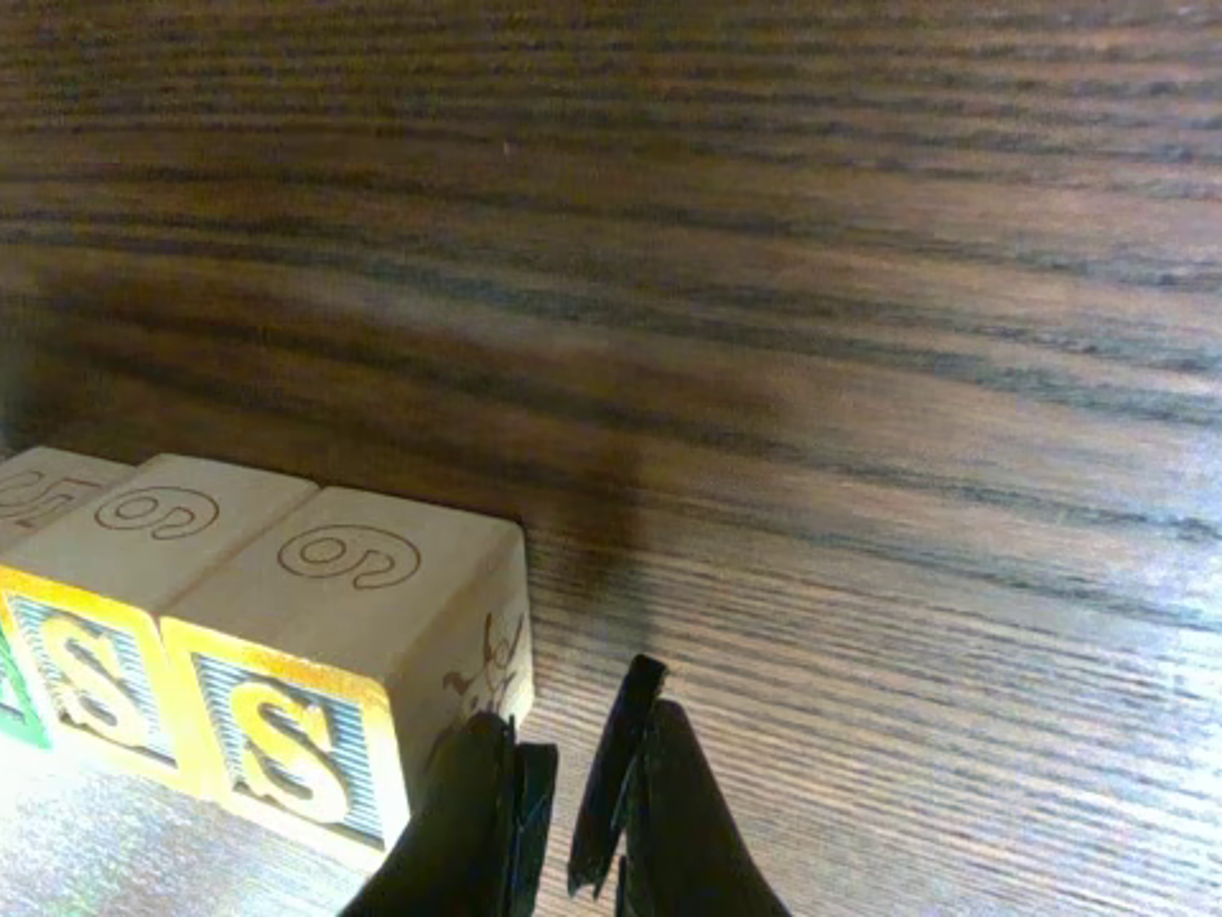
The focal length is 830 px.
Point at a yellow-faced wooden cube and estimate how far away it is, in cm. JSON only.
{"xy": [82, 584], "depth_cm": 9.9}
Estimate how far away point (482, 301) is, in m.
0.094
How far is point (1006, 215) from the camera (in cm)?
6.9
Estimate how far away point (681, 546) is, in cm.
9.7
